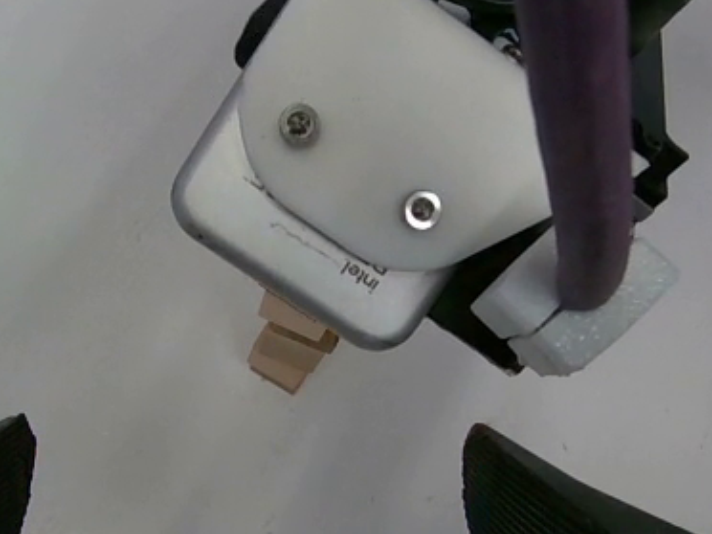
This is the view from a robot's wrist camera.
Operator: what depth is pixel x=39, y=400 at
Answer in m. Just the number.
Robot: 0.374
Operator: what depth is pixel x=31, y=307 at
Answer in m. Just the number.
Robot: 0.394
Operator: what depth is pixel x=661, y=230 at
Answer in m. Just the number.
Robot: 0.525
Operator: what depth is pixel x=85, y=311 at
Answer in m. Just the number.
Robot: 0.401
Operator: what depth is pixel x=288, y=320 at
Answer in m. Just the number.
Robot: 0.325
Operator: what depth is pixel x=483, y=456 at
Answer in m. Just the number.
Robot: 0.134
